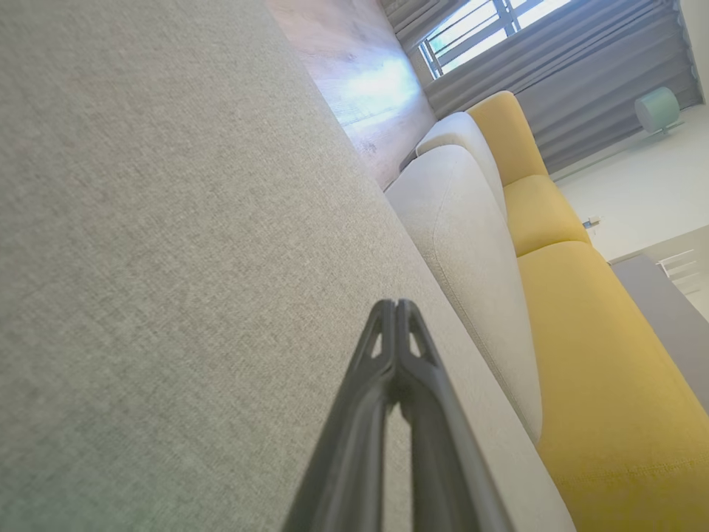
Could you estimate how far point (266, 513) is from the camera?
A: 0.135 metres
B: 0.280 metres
A

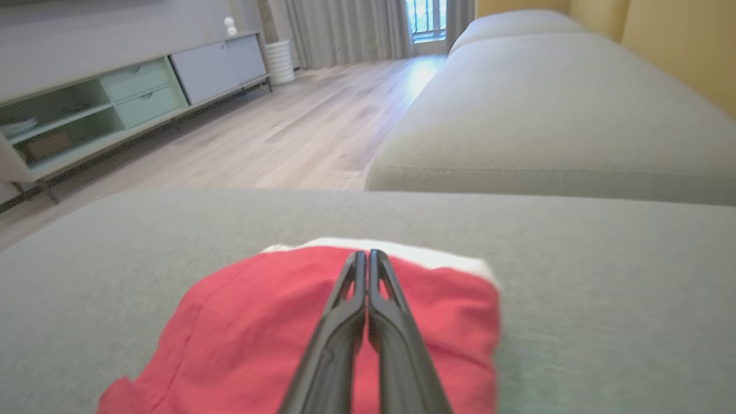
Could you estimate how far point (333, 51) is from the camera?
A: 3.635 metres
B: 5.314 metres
A

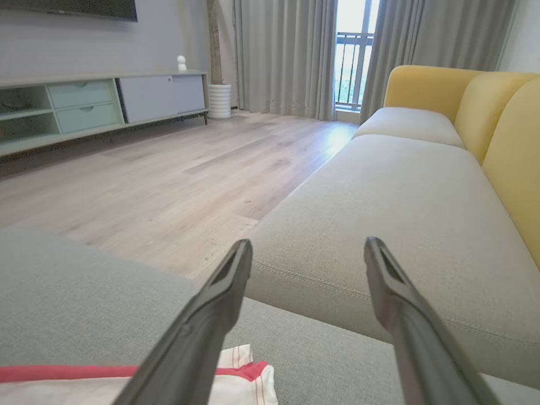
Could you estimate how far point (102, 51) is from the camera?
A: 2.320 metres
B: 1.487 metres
A

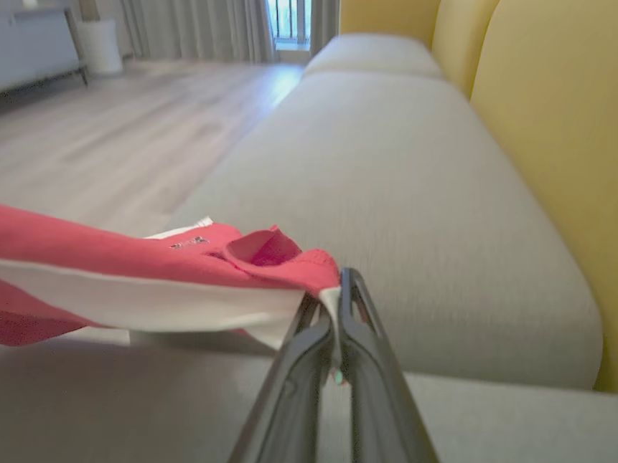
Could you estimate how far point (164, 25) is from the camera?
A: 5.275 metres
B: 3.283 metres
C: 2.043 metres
B

